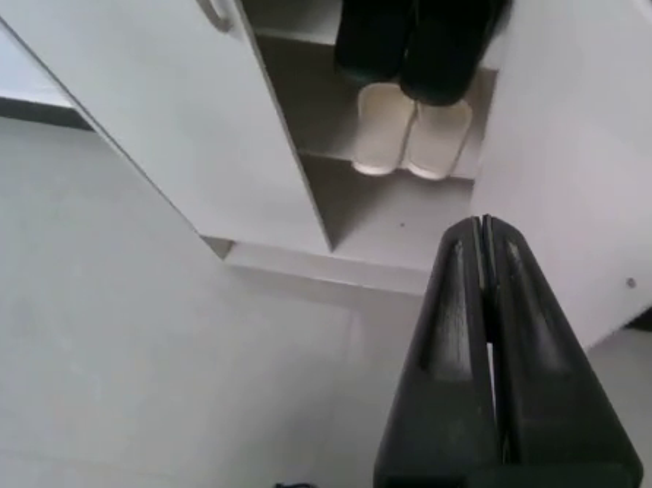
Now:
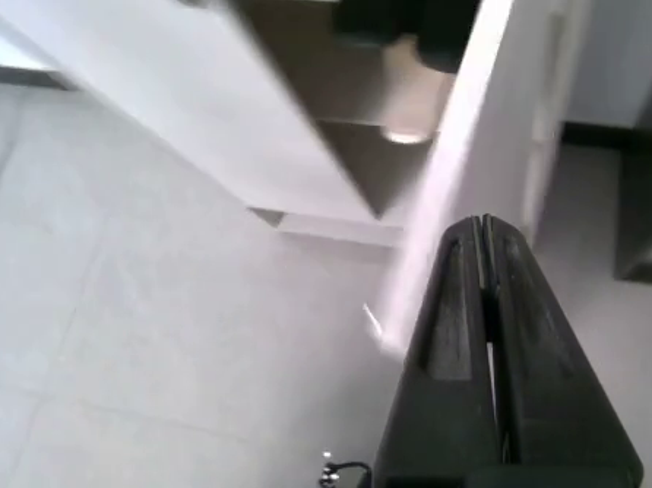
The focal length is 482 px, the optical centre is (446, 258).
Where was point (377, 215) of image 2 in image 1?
[332, 248]
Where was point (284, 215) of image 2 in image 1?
[235, 245]
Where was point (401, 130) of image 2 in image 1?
[369, 163]
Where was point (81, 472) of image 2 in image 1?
out of view
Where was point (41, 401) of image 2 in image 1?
out of view
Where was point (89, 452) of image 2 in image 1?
out of view
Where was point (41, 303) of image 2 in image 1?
out of view
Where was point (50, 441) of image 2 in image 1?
out of view
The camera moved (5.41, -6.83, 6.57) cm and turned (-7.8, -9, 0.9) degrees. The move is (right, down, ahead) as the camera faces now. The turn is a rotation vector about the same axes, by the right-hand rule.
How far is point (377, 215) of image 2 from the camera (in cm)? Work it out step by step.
Match in image 1: (332, 248)
Lens distortion: small
Corrected for the turn = (332, 248) rotated by (7.8, 9, -0.9) degrees = (408, 184)
Shift in x = 408 - 377 = 31 px
Pixels from centre = 408 - 446 = -38 px
Depth = (focal length · move right - pixels from centre · move ahead) / shift = (482 · 5.41 - (-38) · 6.57) / 31 = (2607.62 - (-249.66)) / 31 = 2857.28 / 31 = 92.2 cm
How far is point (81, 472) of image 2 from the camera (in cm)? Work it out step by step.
Match in image 1: out of view, so can't triangulate
Depth ≈ 107.8 cm
